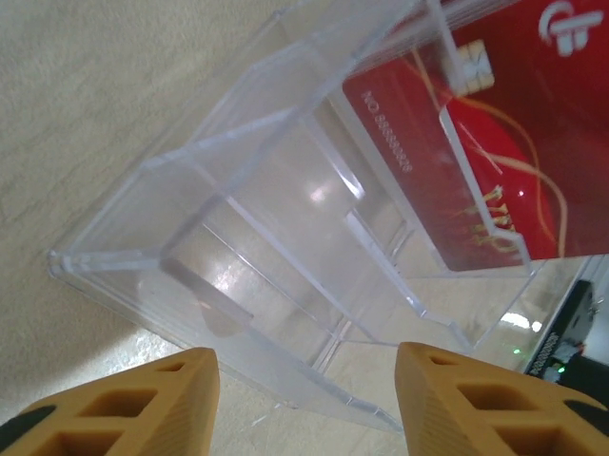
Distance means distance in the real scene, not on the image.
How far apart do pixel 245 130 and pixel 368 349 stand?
4.52 inches

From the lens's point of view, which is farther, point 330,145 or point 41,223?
point 330,145

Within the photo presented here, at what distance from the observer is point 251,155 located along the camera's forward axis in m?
0.115

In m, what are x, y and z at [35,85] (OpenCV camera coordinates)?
(-0.058, -0.030, 0.080)

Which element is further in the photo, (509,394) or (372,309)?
(372,309)

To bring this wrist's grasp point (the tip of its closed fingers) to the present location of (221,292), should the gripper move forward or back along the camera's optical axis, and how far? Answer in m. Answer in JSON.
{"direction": "forward", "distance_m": 0.024}

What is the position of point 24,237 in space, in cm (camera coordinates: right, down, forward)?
(-6.3, 0.3, 8.4)

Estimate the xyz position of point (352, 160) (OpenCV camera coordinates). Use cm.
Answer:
(1.9, -2.5, 13.9)

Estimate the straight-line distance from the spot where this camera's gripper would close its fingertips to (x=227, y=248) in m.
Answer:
0.042

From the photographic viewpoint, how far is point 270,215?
0.406 feet

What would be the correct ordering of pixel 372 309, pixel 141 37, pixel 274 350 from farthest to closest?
pixel 372 309 > pixel 274 350 > pixel 141 37

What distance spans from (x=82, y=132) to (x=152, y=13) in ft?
0.112

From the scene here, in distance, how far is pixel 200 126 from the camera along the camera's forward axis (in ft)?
0.339

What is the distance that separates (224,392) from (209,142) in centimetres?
8.3

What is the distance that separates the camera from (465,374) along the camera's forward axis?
7.3cm

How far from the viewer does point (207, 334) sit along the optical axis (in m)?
0.117

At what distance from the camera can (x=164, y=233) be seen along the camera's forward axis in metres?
0.103

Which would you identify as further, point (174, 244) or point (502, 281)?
point (502, 281)

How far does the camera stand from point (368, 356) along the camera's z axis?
172mm

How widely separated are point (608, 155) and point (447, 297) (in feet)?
0.421

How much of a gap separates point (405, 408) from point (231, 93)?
0.095 meters

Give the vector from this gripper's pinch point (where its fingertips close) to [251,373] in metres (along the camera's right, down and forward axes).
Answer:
(-0.018, 0.018, 0.038)

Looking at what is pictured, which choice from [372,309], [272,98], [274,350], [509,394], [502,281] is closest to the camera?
[509,394]

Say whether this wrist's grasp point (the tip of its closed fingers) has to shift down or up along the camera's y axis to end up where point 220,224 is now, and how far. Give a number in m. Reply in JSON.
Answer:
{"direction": "up", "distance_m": 0.035}

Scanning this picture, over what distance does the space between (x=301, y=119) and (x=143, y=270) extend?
6.6 cm

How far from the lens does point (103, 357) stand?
9.9 cm

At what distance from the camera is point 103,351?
0.099 meters
